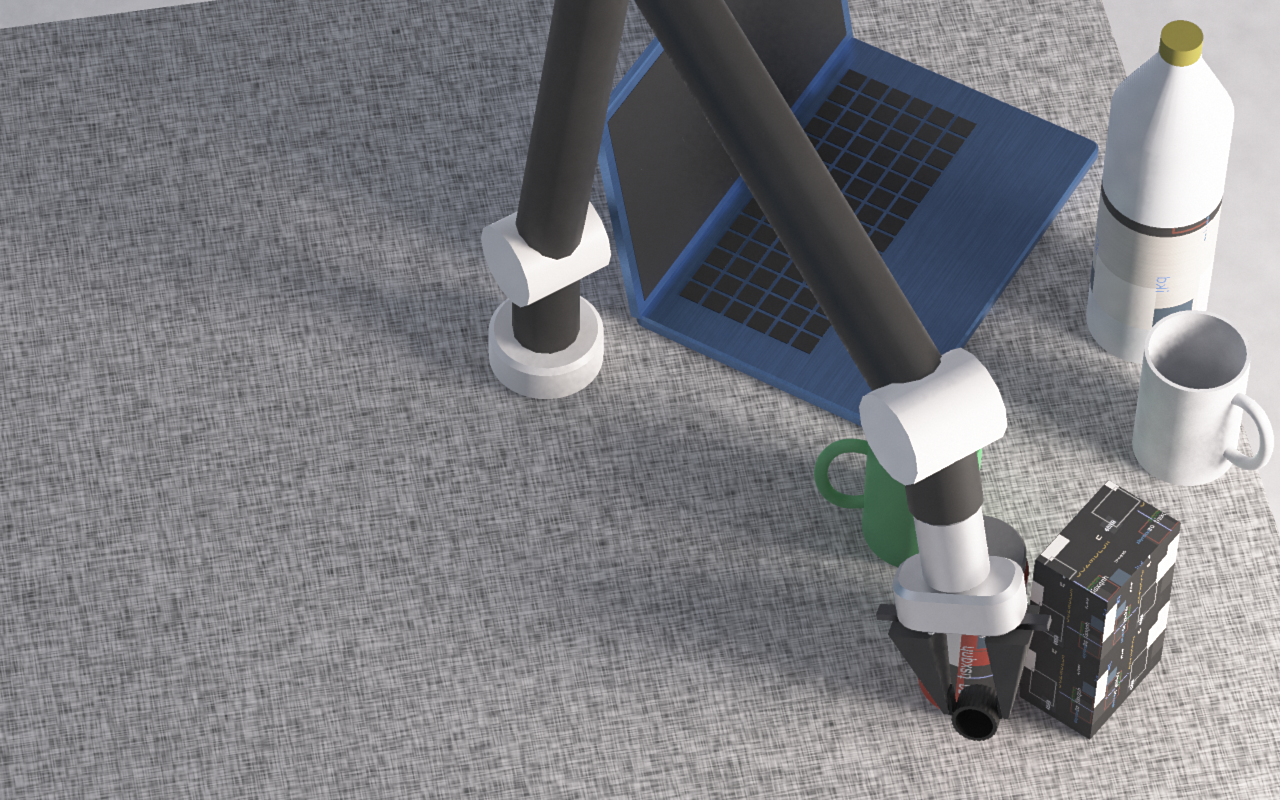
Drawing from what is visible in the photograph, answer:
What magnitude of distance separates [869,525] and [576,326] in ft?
0.877

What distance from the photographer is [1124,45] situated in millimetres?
5310

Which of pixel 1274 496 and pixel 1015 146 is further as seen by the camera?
pixel 1274 496

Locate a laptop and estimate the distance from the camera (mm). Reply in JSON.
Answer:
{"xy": [893, 160], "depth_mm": 4190}

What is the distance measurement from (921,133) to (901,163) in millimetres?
35

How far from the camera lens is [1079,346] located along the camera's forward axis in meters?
4.094

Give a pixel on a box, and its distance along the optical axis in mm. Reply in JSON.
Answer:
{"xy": [1100, 608], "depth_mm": 3754}

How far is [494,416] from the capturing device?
404.5 cm

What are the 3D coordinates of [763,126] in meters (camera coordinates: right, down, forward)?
(0.079, -0.175, 3.540)

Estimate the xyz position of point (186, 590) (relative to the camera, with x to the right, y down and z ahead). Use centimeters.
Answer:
(-32.4, 13.6, 394.3)

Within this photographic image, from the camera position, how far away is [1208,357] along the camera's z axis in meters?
4.009

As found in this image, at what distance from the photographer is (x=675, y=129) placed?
405.4 cm

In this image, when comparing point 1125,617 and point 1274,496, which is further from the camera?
point 1274,496

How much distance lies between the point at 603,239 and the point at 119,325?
0.387m

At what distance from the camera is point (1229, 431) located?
3.980 meters

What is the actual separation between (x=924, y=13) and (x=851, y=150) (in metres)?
0.166

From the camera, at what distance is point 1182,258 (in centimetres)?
399.3

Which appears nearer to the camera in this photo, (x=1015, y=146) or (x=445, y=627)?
(x=445, y=627)

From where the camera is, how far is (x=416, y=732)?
3.867 meters
